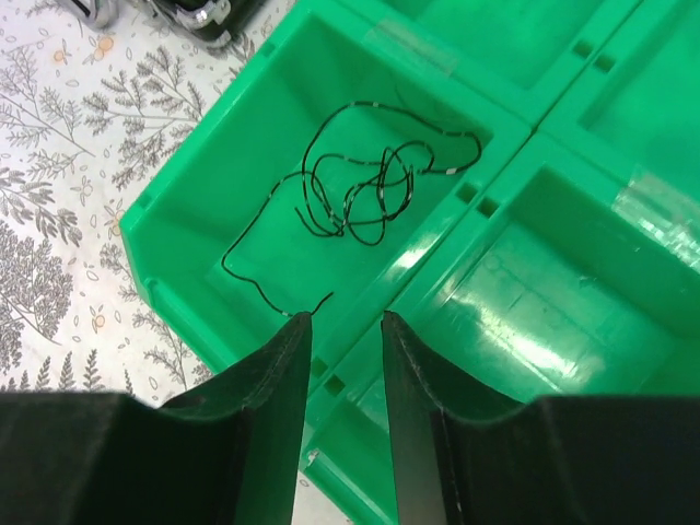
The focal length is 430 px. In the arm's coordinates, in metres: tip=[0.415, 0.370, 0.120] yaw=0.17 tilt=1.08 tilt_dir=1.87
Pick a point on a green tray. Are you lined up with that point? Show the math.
Green tray: pixel (545, 294)
Spot straight below the gripper: (357, 325)
Gap right in the image ≈ 0.083 m
Gap up in the image ≈ 0.019 m
Image right, in the arm's axes = (cos(yaw), sin(yaw)) = (cos(0.17), sin(0.17)) = (0.986, 0.169)
Image up, in the arm's axes = (-sin(yaw), cos(yaw)) = (-0.169, 0.986)
Move = gap right × image right + gap up × image up = 0.083 × (0.986, 0.169) + 0.019 × (-0.169, 0.986) = (0.079, 0.033) m
New position = tip + move = (0.415, 0.370) + (0.079, 0.033) = (0.494, 0.403) m
Distance to move = √(0.079² + 0.033²) = 0.086 m
Lined up (within 0.02 m)? 0.086 ≥ 0.02, so no
